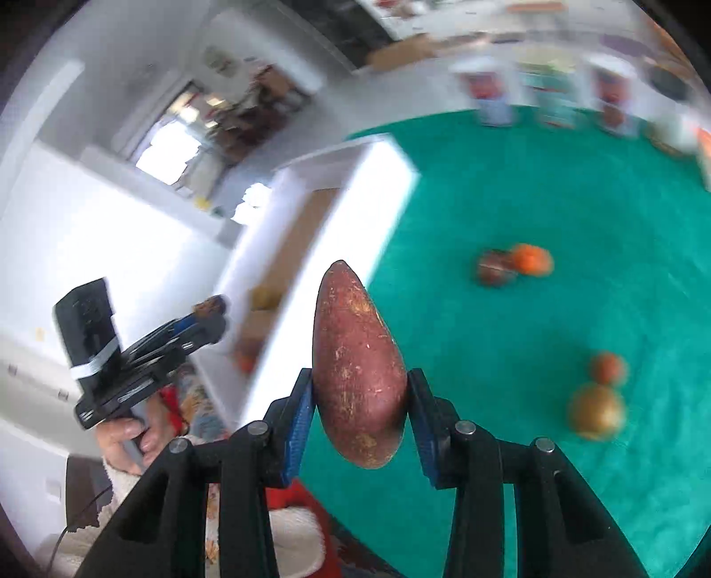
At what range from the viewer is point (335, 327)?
0.10 metres

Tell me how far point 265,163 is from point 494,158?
352.7 centimetres

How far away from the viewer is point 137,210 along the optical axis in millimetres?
1368

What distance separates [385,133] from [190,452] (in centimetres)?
64.6

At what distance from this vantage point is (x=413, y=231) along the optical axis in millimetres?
373

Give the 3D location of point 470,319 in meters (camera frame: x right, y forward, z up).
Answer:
(0.120, 0.277, -0.015)

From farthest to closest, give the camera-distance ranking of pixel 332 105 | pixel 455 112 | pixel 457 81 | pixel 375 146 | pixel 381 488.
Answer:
pixel 332 105 > pixel 457 81 > pixel 455 112 > pixel 375 146 > pixel 381 488

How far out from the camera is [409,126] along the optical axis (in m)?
0.48

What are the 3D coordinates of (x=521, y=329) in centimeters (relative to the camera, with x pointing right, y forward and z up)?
(16.2, 23.8, -2.4)

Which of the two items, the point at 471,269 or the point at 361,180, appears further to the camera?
the point at 361,180

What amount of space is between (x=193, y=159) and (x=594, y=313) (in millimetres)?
5562

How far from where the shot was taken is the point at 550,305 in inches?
8.87

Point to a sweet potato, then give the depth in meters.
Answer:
[358,369], 0.095 meters

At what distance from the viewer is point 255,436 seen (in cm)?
6.8

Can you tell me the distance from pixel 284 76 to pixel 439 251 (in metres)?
4.35

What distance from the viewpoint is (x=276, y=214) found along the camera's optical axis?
56.1 centimetres

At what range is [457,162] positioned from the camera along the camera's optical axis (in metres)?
0.37

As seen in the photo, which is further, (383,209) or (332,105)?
(332,105)
